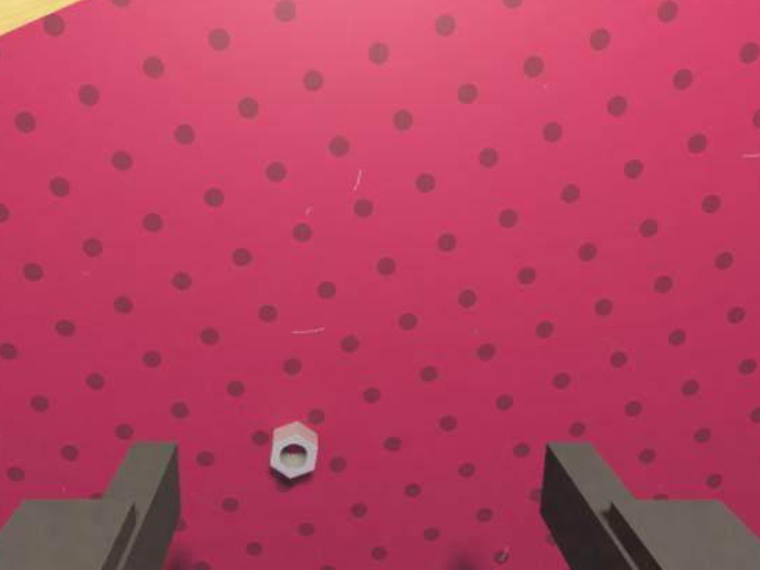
What's the fingertip-to-target distance if the target is the spot at pixel (x=616, y=286)? A rough figure will do. Answer in a sentence.
I'd put it at 0.12 meters.
What's the fingertip-to-target distance if the target is the nut? A rough figure will do. Answer in a sentence.
I'd put it at 0.08 meters.
What's the fingertip-to-target distance if the target is the spot at pixel (x=504, y=3)? A rough figure will do. Answer in a sentence.
I'd put it at 0.14 meters.
